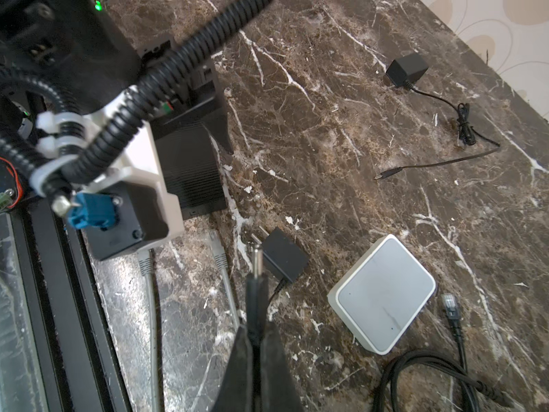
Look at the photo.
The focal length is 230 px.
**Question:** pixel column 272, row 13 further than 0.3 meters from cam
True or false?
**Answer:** True.

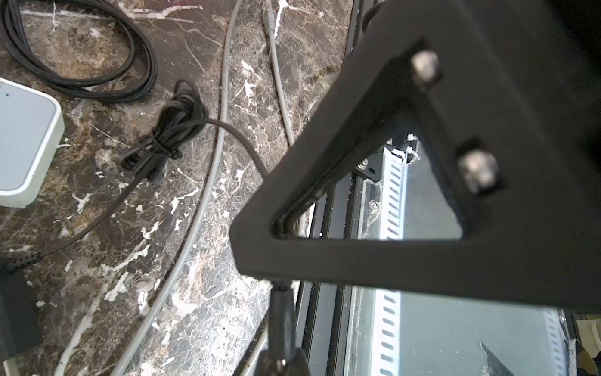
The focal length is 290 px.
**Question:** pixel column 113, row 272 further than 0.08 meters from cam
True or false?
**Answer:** True.

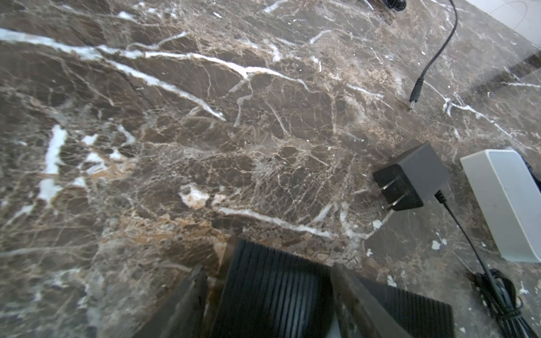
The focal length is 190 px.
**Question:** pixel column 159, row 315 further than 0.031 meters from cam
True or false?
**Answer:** True.

